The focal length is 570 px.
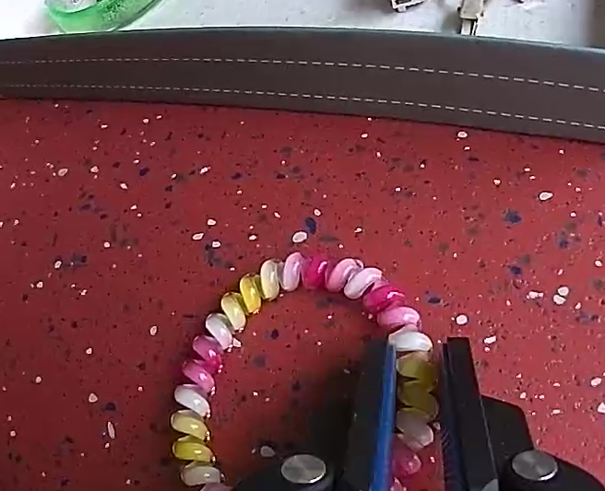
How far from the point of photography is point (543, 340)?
0.123 meters

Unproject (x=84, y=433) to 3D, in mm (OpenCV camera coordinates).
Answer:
(-62, 51, 143)

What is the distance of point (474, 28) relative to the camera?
16.6 cm

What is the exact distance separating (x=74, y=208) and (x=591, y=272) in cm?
15.9

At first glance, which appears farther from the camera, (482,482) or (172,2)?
(172,2)

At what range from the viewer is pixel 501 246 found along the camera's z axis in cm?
13.7

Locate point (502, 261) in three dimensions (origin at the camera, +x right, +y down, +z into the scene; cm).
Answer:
(4.9, 0.4, 13.5)

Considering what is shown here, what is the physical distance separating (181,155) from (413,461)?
11.6 cm

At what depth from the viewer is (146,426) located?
139 millimetres

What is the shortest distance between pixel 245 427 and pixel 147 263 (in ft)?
0.190

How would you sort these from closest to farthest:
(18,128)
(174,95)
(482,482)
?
(482,482), (174,95), (18,128)

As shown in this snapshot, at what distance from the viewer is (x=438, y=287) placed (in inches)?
5.37

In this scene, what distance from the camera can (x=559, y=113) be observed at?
0.448ft

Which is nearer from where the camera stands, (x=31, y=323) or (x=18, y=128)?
(x=31, y=323)

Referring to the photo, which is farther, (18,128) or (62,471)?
(18,128)

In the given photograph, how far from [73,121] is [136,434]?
0.123 metres

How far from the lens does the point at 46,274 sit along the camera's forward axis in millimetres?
171

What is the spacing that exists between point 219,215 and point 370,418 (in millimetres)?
89

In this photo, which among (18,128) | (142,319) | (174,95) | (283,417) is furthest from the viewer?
(18,128)

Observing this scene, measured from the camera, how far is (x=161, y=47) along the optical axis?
16.2 centimetres

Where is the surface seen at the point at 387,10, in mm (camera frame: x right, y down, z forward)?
(27, -81, 183)

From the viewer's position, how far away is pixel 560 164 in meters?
0.143

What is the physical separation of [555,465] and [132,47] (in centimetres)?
16.0
